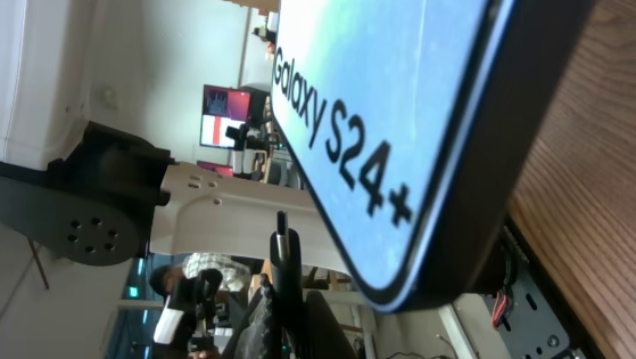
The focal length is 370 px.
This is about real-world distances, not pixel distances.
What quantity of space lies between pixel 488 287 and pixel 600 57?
0.23 metres

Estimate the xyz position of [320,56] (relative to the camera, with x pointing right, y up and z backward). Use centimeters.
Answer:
(0.0, 2.1, -6.3)

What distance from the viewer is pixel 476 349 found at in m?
1.80

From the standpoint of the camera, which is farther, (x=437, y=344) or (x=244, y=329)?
(x=437, y=344)

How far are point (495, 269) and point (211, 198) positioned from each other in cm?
28.2

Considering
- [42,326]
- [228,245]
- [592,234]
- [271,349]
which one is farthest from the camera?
[42,326]

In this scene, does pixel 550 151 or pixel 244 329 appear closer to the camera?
pixel 244 329

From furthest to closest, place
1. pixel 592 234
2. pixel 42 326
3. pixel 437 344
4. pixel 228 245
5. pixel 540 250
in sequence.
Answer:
pixel 42 326
pixel 437 344
pixel 540 250
pixel 592 234
pixel 228 245

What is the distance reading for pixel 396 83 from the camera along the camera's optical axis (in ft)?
0.13

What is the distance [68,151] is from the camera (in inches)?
9.55

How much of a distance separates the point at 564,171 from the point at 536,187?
1.34 inches

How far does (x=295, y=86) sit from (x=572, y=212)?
14.15 inches

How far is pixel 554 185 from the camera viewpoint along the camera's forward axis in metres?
0.36

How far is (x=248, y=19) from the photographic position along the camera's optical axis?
3.42 meters

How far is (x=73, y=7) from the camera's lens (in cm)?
19.0

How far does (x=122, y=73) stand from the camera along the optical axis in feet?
11.36

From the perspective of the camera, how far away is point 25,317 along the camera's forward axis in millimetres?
3460

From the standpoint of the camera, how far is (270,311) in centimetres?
7.7

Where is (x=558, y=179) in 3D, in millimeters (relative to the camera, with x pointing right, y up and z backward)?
(229, 0, -361)

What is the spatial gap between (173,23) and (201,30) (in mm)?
265

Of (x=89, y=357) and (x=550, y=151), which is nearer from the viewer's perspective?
(x=550, y=151)

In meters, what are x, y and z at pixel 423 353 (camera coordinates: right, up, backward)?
(0.605, -0.999, -2.160)

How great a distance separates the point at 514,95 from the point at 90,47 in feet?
0.83
